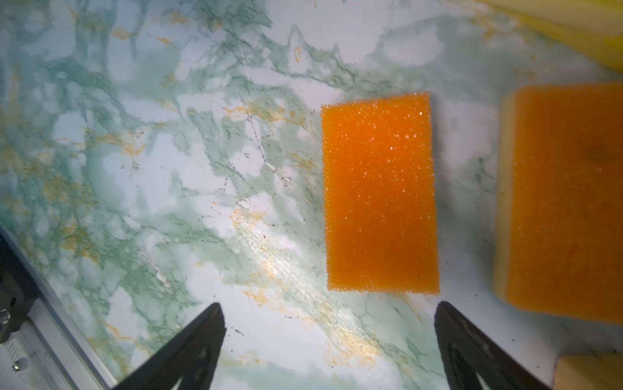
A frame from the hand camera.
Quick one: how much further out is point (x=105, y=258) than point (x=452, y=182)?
~6.0 cm

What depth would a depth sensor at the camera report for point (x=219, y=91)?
~19.3 cm

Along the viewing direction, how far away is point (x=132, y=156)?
~21.1 cm

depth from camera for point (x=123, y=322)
~20.4 cm

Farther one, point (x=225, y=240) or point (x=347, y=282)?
point (x=225, y=240)

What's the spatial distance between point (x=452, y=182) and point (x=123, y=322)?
~30.7 cm

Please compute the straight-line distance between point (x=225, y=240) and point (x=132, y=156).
~12.7 cm

